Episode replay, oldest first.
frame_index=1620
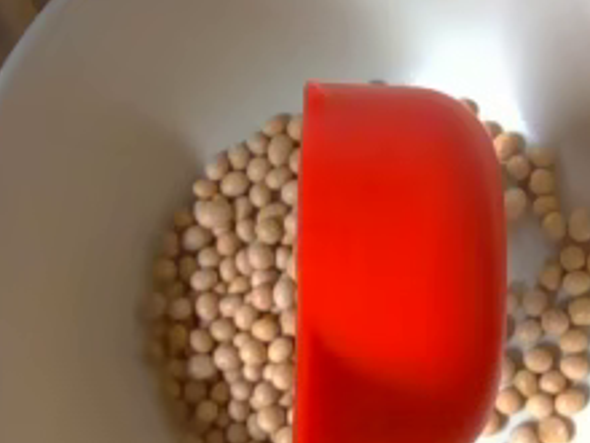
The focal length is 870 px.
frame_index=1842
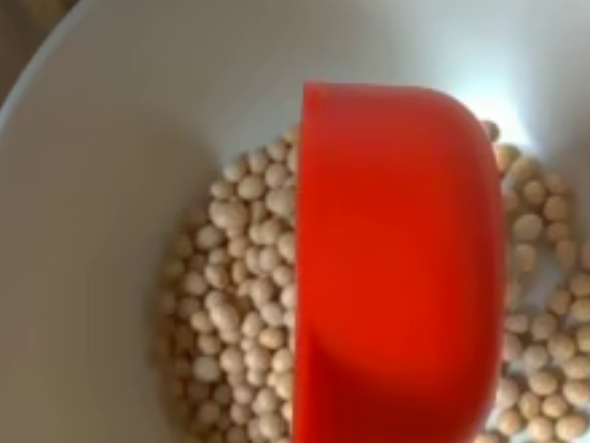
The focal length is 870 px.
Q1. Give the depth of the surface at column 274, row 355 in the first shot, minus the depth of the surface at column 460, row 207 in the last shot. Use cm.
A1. 10.6

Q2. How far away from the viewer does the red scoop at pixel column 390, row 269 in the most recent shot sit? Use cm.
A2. 10.4

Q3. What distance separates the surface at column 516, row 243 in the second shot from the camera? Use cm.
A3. 21.3

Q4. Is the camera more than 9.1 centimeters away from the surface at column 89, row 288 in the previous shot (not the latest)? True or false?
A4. True.

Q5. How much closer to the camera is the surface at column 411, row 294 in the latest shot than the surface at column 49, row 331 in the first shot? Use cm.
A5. 9.9

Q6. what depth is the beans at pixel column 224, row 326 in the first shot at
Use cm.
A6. 22.1

